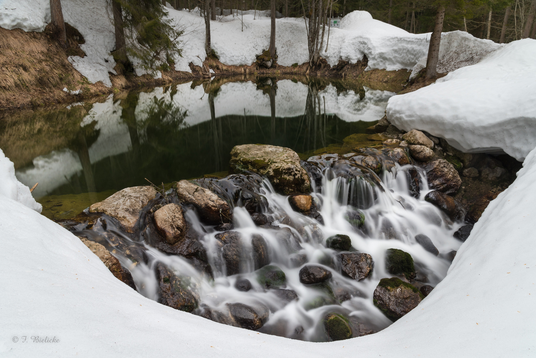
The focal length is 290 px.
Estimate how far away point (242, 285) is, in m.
3.787
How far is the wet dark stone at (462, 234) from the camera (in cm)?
486.3
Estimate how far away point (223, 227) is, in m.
4.414
